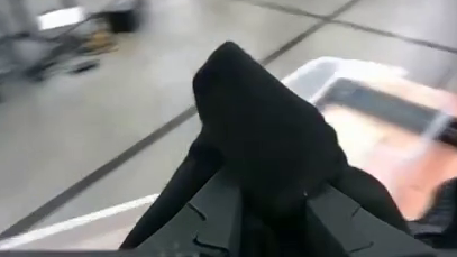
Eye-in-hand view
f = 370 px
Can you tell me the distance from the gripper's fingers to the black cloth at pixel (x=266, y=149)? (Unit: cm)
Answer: The black cloth at pixel (x=266, y=149) lies roughly 1.8 cm from the fingertips.
